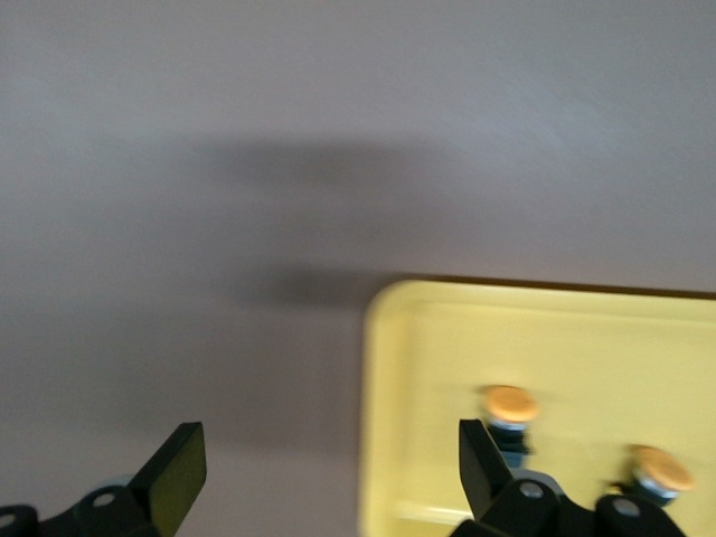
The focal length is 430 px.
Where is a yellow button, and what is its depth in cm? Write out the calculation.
Position in the image: (508, 403)
Edge pixels: (486, 404), (536, 404)
Apparent span = 536 - 486 = 50 px
True span ≈ 4.0 cm
Distance from the camera = focal length × true span / apparent span = 430 × 4.0 / 50 = 34.4 cm
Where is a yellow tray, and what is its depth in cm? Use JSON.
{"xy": [618, 368], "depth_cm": 33.5}
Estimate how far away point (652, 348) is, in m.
0.327
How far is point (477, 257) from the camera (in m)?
0.324
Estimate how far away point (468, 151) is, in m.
0.305
